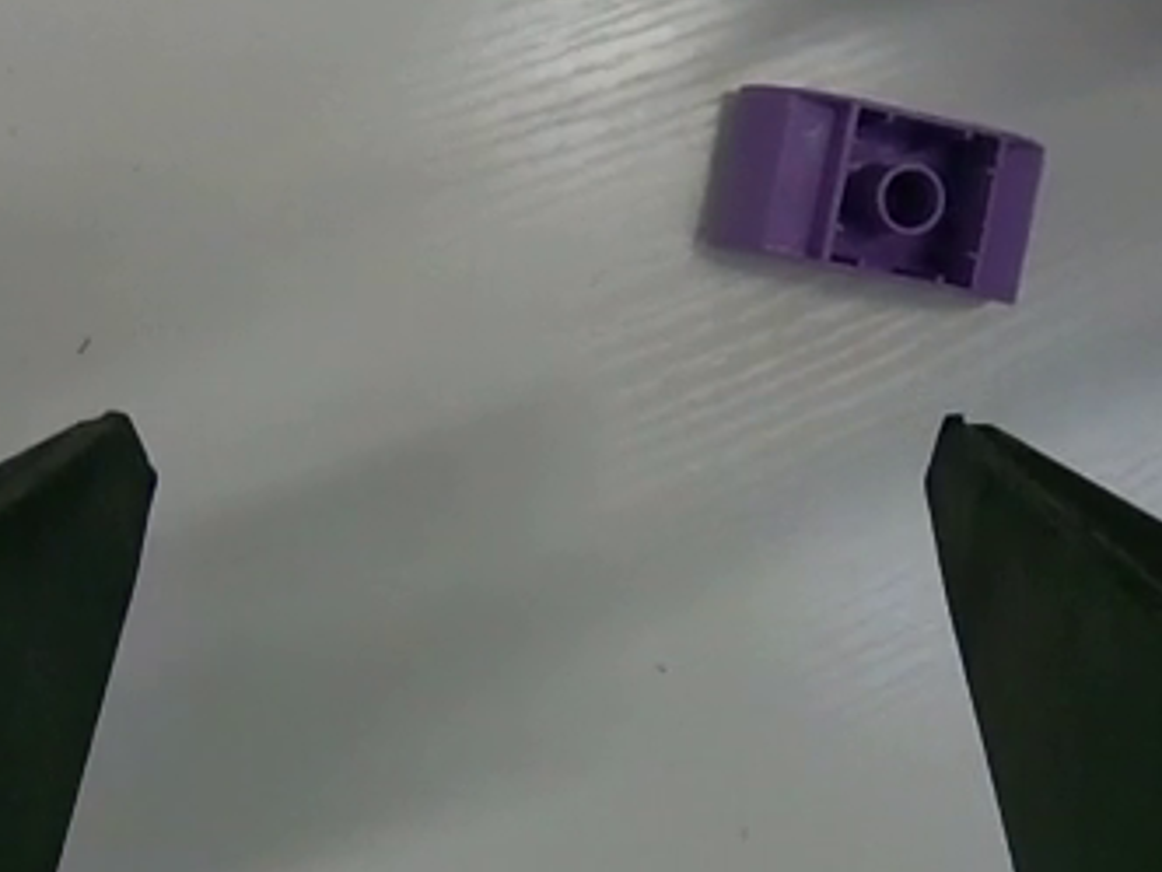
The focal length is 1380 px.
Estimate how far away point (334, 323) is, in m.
0.256
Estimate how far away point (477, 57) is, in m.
0.258
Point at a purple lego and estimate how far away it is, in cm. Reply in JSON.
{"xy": [841, 180], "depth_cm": 25.0}
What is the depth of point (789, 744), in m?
0.278
